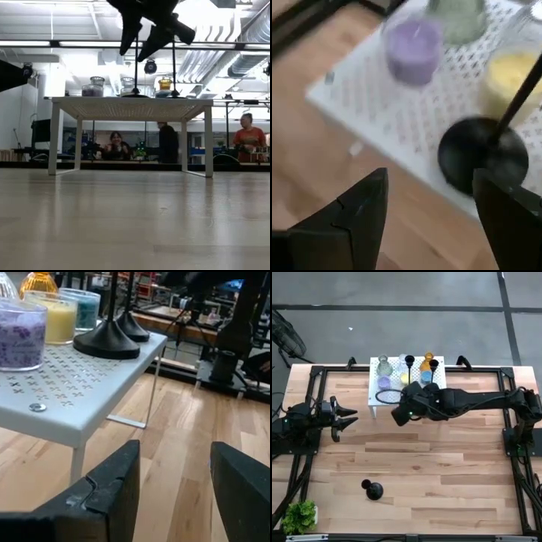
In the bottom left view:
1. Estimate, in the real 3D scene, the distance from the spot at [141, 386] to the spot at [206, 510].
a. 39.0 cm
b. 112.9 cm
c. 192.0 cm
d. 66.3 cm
a
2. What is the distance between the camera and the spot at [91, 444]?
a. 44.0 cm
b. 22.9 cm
a
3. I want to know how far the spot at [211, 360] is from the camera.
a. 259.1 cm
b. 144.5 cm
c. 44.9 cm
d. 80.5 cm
d
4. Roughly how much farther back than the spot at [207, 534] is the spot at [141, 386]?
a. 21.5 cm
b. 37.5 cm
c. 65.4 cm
b
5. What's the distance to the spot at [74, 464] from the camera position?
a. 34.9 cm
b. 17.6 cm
b
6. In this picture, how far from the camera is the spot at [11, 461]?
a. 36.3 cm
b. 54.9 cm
a
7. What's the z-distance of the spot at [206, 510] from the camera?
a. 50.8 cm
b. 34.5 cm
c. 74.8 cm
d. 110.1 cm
b
